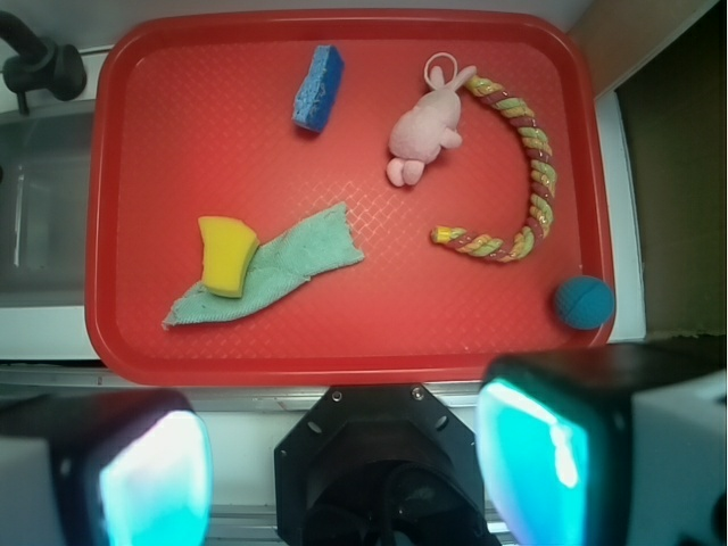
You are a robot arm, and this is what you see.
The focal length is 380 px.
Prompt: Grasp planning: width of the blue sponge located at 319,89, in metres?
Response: Close to 0.028 metres.

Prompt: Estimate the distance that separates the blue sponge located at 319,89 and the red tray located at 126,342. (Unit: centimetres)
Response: My estimate is 24.3 centimetres.

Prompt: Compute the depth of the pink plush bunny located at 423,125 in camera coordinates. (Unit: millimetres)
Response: About 264 millimetres from the camera.

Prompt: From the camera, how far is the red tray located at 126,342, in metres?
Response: Looks like 0.281 metres.

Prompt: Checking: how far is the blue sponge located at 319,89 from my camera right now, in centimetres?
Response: Depth: 28.1 centimetres.

